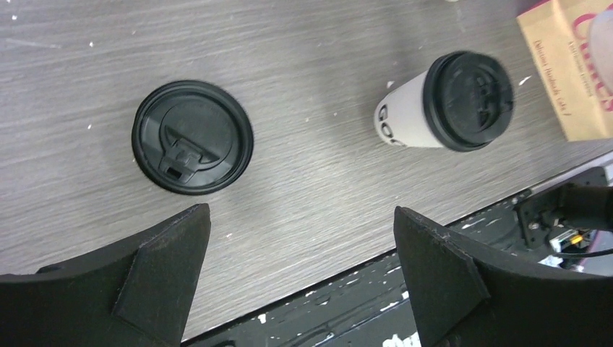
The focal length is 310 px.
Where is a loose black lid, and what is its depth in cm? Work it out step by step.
Pixel: (191, 137)
Edge pixels: (131, 137), (252, 137)
Apparent size = 252 - 131 = 121 px
Real size ≈ 9.3 cm
Distance = focal length · real size / apparent size = 310 · 9.3 / 121 = 23.8 cm
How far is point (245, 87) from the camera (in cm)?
32.0
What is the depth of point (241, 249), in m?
0.318
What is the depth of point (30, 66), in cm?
26.0
